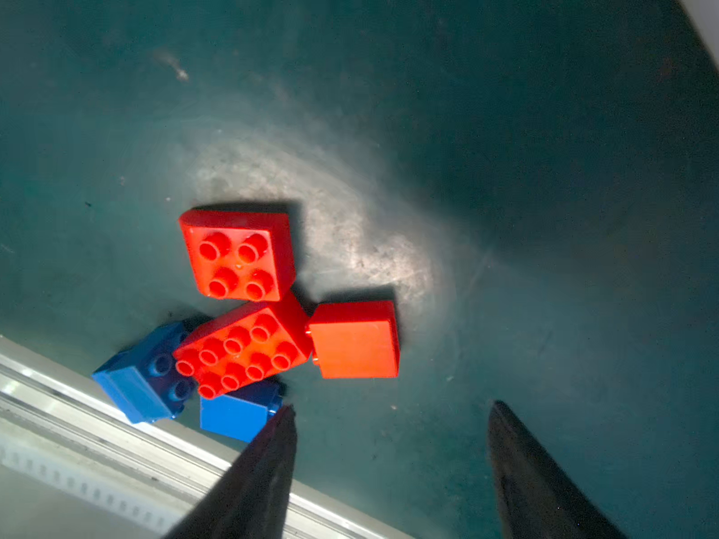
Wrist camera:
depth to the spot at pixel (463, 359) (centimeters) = 15.5
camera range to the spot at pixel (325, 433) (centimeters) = 19.8
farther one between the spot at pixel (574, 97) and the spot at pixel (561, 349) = spot at pixel (561, 349)
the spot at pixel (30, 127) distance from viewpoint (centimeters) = 14.3
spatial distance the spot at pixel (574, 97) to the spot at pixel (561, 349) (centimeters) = 10.6
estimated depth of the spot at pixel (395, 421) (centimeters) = 18.3
